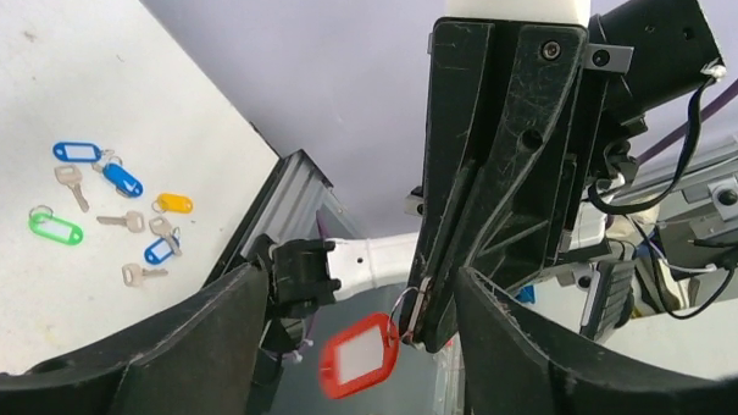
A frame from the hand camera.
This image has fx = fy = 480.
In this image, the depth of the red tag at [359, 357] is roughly 156mm.
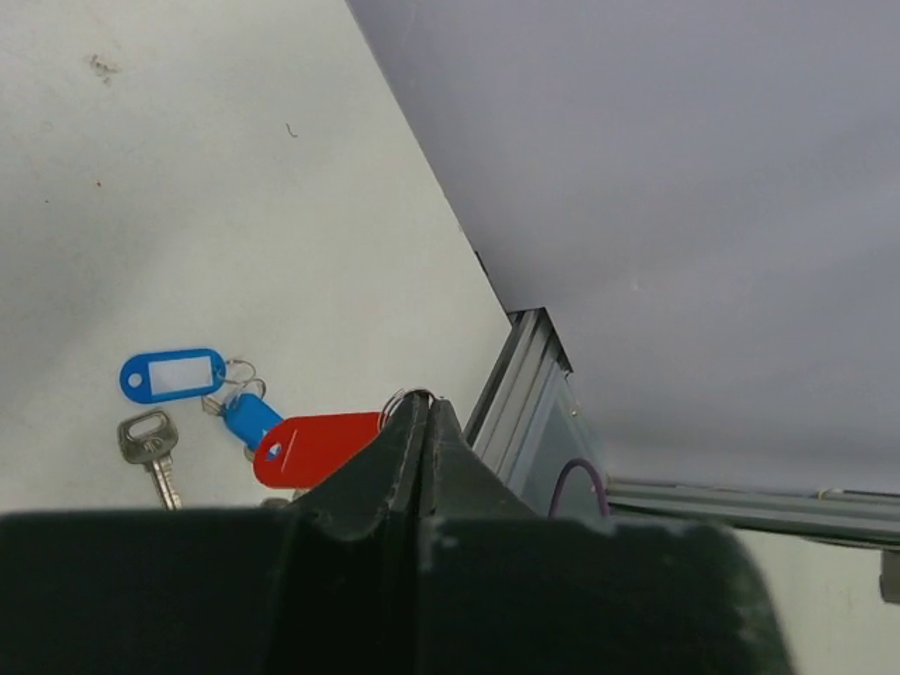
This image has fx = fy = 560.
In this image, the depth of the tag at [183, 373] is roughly 256mm.
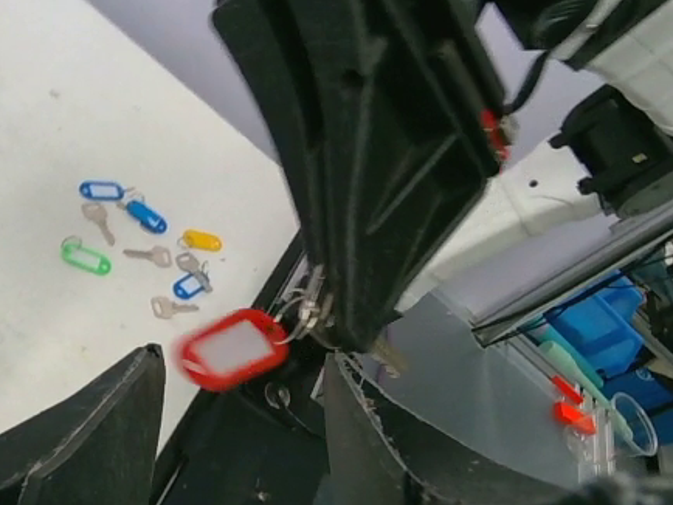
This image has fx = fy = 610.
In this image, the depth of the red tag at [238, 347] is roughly 198mm.
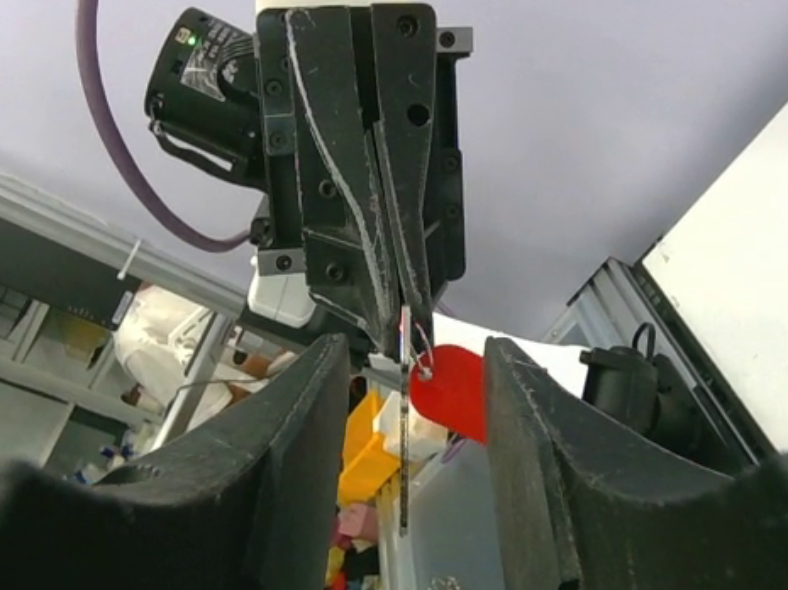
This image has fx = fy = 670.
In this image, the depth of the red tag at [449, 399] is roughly 178mm.
